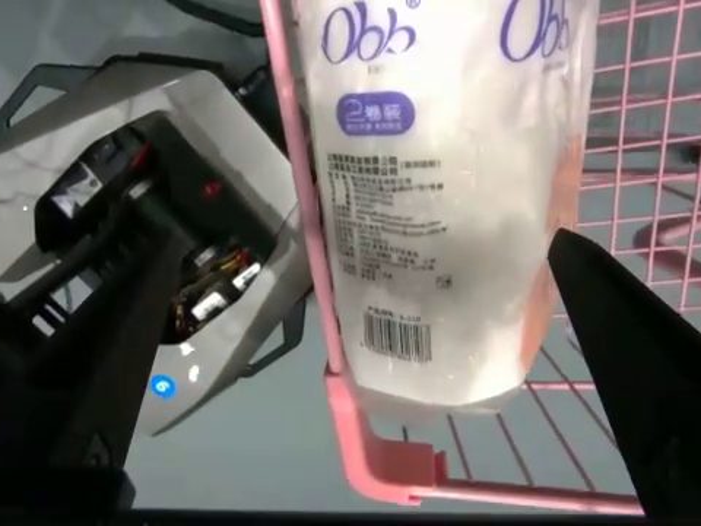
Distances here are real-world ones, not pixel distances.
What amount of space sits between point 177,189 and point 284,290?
0.227 m

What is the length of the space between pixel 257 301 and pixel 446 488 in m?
0.564

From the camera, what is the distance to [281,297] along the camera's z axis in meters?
0.752

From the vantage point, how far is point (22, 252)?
76.5 centimetres

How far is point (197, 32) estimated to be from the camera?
785 millimetres

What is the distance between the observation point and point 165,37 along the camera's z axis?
79.3 cm

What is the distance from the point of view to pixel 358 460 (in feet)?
0.754

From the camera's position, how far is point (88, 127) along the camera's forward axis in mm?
663

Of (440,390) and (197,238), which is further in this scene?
(197,238)

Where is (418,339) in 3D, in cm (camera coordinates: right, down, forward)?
(2.4, 2.7, 16.8)

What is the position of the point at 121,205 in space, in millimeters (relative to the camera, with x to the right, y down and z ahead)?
(-357, -90, 731)

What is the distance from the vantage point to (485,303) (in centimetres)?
16.0

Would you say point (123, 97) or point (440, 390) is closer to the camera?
point (440, 390)

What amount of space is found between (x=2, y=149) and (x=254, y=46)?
1.374 feet

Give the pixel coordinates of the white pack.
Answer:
(444, 190)

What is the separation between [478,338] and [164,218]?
0.678 m

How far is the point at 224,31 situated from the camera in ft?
2.546
